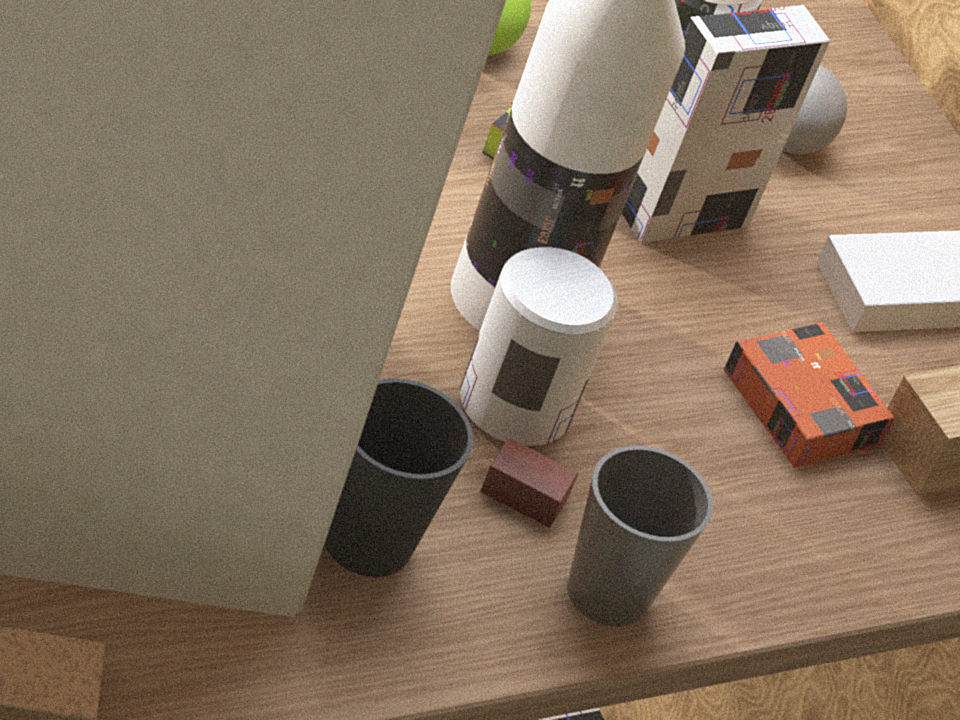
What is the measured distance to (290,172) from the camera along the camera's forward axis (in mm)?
1441

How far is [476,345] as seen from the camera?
1813 mm

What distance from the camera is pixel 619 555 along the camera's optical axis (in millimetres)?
1690

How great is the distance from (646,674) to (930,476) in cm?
26.8

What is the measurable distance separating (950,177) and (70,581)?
0.792 metres

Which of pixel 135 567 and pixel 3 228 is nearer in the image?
pixel 3 228

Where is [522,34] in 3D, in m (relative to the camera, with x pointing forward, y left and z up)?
(2.078, -0.030, 0.232)

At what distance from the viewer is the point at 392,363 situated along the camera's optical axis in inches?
72.86

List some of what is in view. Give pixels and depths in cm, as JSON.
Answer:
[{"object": "cup", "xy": [389, 498], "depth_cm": 165.9}]

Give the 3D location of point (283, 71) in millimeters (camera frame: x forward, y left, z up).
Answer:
(1395, 94, 138)

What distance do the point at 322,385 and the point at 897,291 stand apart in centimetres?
57.3

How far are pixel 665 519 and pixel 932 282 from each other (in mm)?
359

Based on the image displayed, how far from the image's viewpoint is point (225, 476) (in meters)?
1.598

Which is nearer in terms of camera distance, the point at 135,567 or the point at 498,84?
the point at 135,567

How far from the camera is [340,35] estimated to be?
1380 millimetres

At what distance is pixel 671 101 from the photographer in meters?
1.932

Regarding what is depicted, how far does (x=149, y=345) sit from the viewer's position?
152.5 cm
